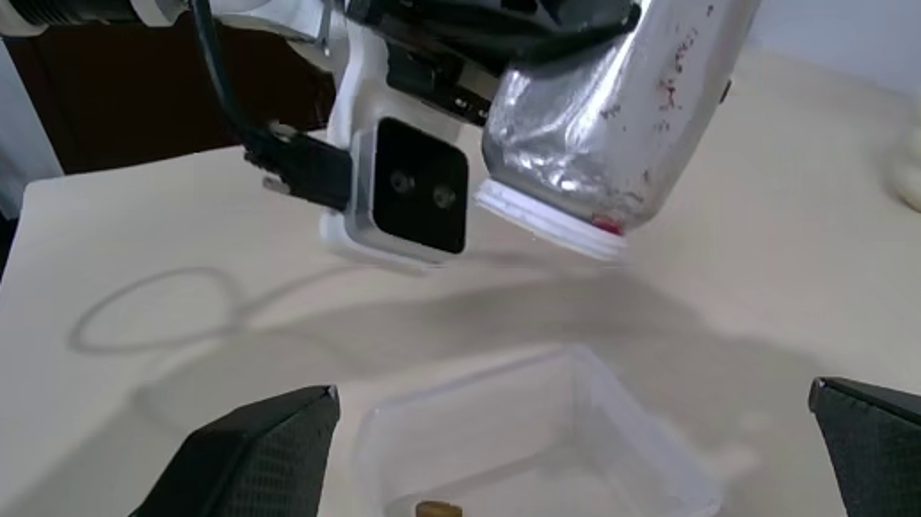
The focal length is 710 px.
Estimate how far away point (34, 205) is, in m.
0.600
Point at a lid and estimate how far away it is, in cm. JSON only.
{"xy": [525, 210], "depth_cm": 18.4}
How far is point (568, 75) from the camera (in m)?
0.172
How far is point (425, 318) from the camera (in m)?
0.420
